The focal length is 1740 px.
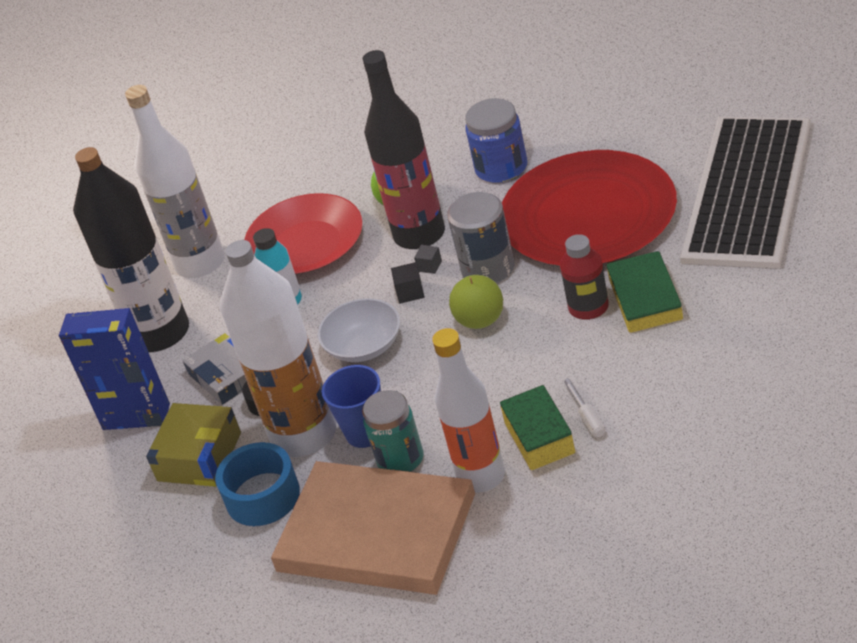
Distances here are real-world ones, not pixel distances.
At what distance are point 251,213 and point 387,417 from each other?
0.605m

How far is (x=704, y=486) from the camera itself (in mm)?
2017

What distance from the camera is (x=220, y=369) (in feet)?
7.495

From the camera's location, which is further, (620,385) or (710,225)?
(710,225)

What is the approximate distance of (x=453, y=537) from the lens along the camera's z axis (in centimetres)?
201.3

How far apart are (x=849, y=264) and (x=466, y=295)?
0.495m

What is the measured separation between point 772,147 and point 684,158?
12.6 centimetres

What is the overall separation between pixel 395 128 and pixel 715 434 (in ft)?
1.942

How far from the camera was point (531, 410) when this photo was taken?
82.79 inches

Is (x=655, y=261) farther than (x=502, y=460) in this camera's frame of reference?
Yes

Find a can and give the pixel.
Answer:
(481,236)

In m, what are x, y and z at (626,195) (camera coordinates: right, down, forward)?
(0.275, -0.175, 2.416)

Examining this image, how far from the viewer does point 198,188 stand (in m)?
2.404

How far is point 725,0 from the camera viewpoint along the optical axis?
2717mm

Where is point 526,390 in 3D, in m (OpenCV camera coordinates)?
(0.124, 0.087, 2.185)

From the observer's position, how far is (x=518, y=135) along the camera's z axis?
2457 mm

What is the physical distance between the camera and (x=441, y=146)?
2586 millimetres

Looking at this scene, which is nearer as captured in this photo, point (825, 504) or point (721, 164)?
point (825, 504)

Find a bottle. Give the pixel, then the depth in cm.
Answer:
(583,280), 220.9 cm
